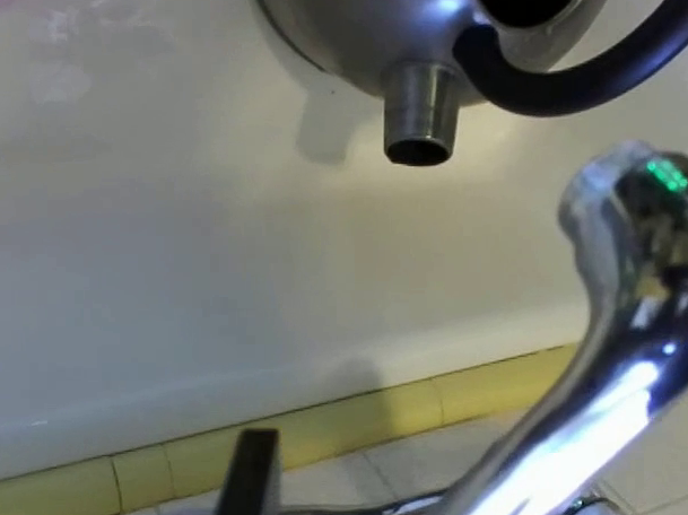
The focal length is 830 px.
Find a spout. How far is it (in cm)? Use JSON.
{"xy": [419, 115], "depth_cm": 39.1}
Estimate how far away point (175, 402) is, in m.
0.400
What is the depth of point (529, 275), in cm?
53.0
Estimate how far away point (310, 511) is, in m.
0.263
